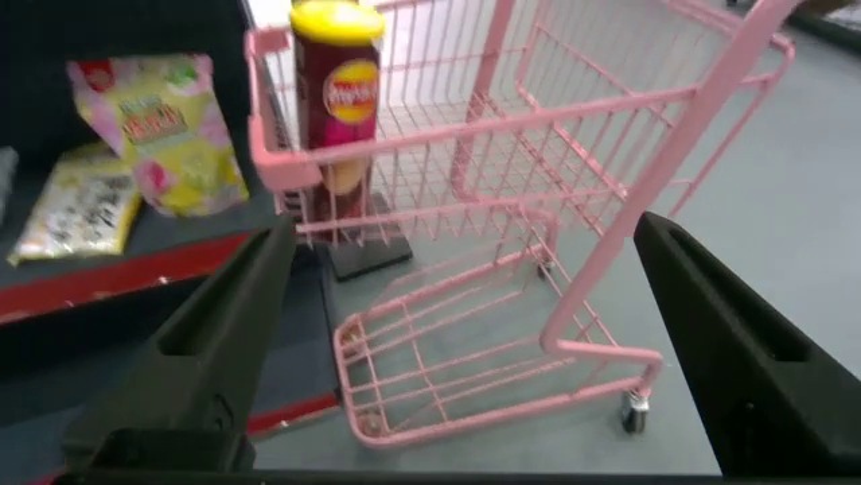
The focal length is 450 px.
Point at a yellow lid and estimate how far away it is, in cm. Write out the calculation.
Location: (339, 22)
Endpoints: (291, 22), (384, 22)
Size in the image = 384 - 291 = 93 px
Actual size: about 6.4 cm
Distance = focal length * actual size / size in the image = 450 * 6.4 / 93 = 31.0 cm
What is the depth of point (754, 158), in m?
1.502
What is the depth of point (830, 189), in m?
1.399
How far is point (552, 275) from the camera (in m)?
1.115
